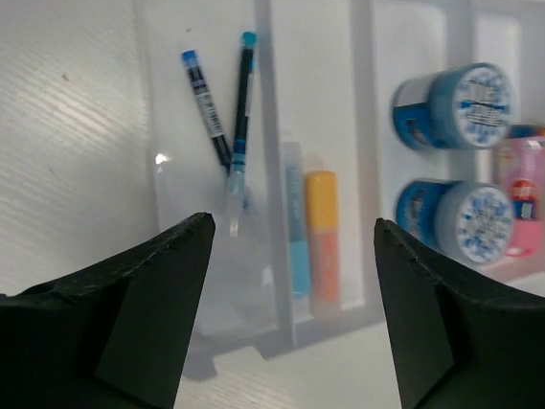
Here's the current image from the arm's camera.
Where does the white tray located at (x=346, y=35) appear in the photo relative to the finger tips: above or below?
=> above
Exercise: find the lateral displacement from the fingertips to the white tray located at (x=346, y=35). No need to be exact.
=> 4 centimeters right
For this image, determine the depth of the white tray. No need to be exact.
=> 30 centimeters
